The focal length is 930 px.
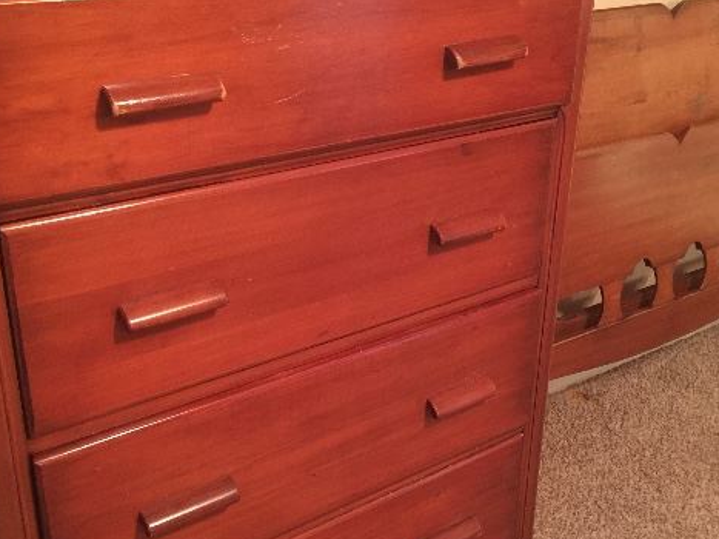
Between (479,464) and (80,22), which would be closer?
(80,22)

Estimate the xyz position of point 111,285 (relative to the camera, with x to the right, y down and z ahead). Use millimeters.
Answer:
(-226, 15, 855)

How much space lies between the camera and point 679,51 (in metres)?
1.88

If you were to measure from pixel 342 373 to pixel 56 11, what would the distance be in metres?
0.51

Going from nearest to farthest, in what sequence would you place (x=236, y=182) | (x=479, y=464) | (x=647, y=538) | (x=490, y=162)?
(x=236, y=182), (x=490, y=162), (x=479, y=464), (x=647, y=538)

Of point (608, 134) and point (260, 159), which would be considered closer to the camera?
point (260, 159)

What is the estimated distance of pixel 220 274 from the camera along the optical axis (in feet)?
3.03

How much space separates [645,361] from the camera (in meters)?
2.22

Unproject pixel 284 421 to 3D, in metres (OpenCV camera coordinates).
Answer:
(-0.08, 0.17, 1.05)

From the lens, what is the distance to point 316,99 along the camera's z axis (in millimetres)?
910

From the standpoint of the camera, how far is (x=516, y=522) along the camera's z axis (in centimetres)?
141

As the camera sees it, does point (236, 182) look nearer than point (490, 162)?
Yes

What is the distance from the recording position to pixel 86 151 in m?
0.79

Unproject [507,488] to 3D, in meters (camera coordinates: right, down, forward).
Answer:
(0.22, 0.32, 1.36)

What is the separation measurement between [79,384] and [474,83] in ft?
1.71

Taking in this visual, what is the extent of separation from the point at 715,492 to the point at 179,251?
4.30 ft

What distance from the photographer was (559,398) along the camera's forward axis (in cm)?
208

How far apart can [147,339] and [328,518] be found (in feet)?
1.28

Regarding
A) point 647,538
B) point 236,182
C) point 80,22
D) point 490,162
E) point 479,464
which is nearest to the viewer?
point 80,22

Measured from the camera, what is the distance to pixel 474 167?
42.5 inches

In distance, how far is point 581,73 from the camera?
113 cm

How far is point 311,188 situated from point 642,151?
3.61 feet

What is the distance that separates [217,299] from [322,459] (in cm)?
29
